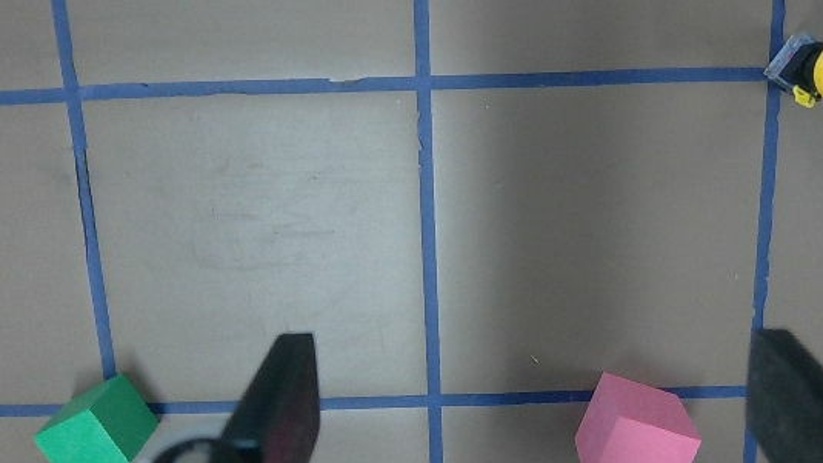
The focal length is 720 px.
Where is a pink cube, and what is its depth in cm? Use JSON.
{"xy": [637, 436], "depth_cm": 47.7}
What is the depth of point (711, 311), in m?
0.525
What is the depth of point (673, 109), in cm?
49.3
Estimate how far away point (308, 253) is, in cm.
51.3
